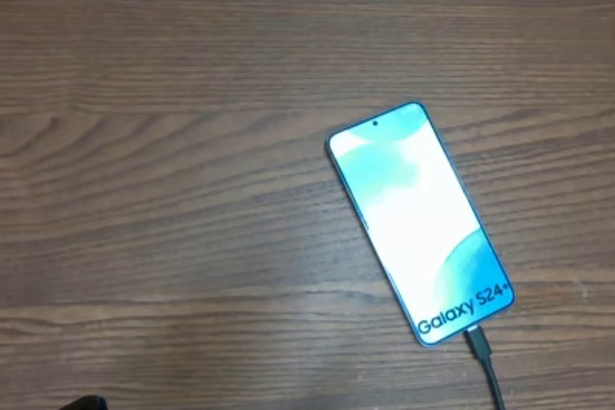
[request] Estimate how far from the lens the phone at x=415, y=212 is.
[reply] 13.5 in
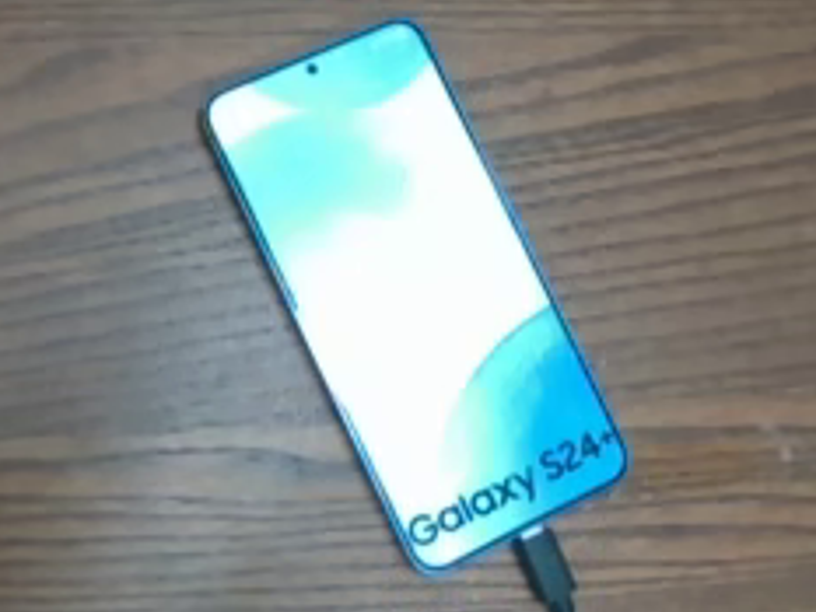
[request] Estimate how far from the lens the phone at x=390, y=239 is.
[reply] 13.5 in
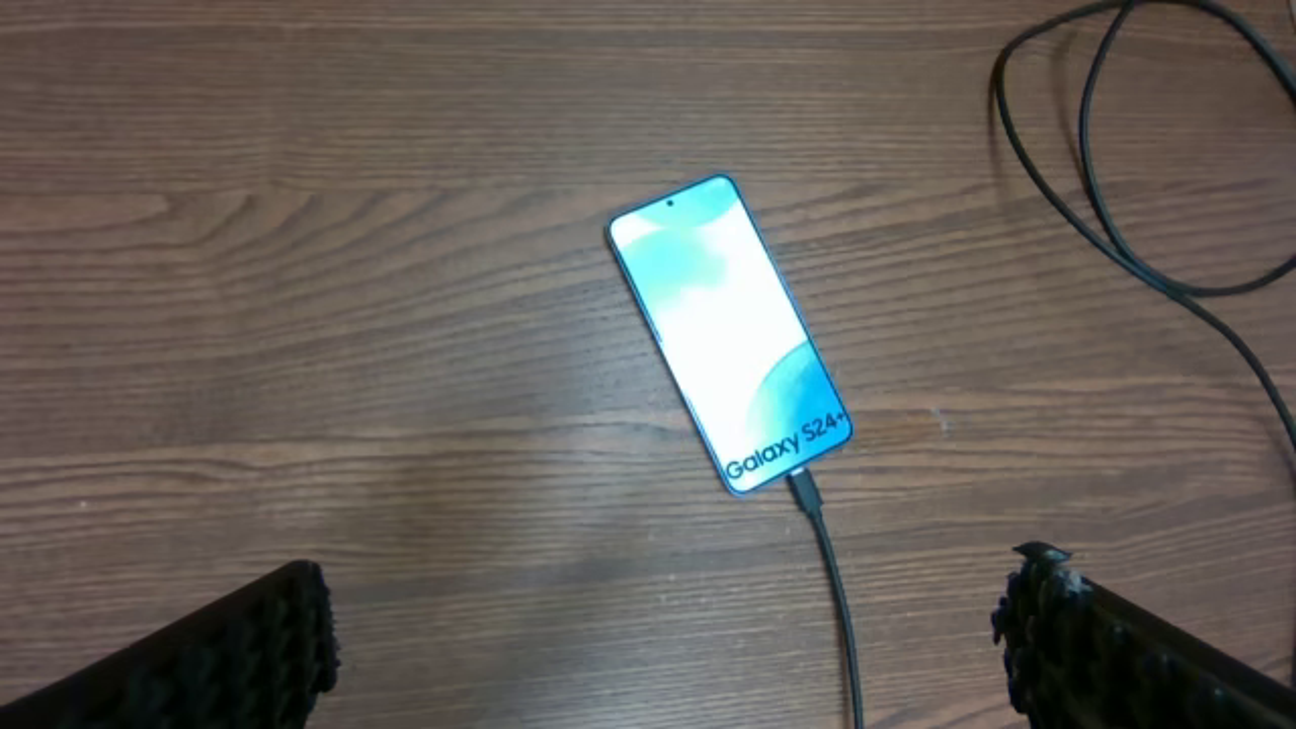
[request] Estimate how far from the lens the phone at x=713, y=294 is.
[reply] 13.5 in
